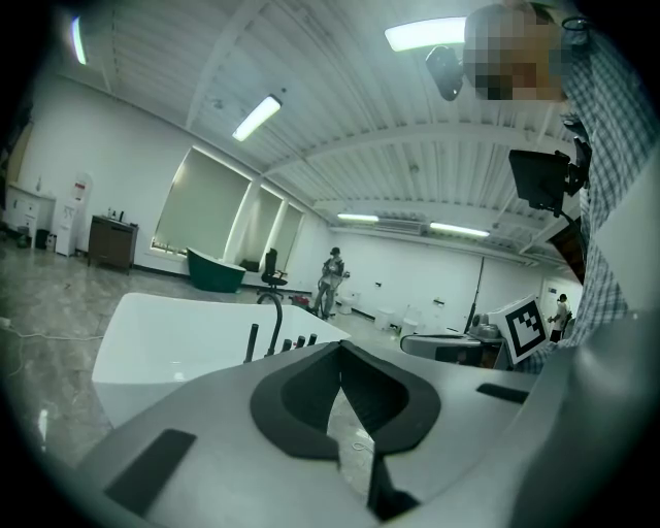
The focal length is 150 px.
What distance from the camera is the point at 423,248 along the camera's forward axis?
11.511ft

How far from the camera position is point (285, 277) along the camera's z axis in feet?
13.162

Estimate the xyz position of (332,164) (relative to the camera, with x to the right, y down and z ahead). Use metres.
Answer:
(0.014, -1.630, 2.289)

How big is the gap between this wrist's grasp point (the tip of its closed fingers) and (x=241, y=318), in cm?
119.1

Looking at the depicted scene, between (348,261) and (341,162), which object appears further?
(348,261)

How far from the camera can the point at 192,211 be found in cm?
219.4

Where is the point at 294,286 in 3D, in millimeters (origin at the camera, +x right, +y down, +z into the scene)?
(-1044, 615, 4272)

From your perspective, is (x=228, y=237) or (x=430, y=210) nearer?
(x=430, y=210)

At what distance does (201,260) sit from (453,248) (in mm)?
4924

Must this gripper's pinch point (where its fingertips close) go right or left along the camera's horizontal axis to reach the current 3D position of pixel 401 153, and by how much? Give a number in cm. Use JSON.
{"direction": "right", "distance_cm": 86.6}

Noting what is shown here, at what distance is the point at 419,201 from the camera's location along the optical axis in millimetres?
2458

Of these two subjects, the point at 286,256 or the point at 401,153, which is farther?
the point at 286,256

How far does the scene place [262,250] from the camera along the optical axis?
3510 millimetres

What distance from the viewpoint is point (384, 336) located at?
9.224ft

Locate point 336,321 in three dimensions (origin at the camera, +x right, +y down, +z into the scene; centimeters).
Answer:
(10.1, 115.8, 305.4)

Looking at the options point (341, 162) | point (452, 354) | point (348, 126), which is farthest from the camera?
point (341, 162)

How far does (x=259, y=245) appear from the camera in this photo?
11.221ft

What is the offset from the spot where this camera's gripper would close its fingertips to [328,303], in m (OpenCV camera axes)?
(-0.072, 0.722, 2.891)

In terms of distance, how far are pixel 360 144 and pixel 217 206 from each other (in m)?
2.758

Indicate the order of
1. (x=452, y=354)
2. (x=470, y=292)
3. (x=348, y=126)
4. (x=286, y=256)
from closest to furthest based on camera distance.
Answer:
(x=452, y=354)
(x=348, y=126)
(x=470, y=292)
(x=286, y=256)

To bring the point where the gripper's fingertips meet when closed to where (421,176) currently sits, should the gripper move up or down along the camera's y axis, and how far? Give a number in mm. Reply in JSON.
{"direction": "up", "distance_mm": 1307}

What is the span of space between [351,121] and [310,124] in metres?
0.525

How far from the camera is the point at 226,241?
2.852 m

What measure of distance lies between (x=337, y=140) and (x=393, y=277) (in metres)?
3.242

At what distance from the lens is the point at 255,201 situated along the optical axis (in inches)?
121.53

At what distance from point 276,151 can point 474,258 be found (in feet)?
14.938

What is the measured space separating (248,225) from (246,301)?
1659mm
